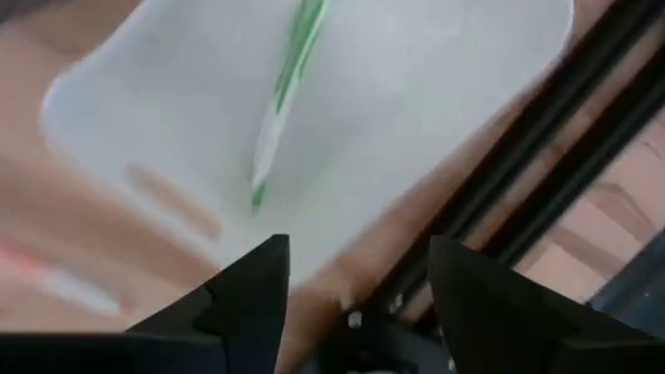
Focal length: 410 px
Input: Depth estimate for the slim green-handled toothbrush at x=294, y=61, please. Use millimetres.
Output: Depth: 228 millimetres.
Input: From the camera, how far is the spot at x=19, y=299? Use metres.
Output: It's 0.268 metres away.
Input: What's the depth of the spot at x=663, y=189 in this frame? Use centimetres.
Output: 33.3 centimetres, roughly.
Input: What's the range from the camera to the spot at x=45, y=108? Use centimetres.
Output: It's roughly 22.2 centimetres from the lens.
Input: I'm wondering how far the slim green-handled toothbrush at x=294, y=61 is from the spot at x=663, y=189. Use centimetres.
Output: Around 31.4 centimetres, point to point.
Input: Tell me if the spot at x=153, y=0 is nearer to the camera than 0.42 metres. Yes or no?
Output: yes
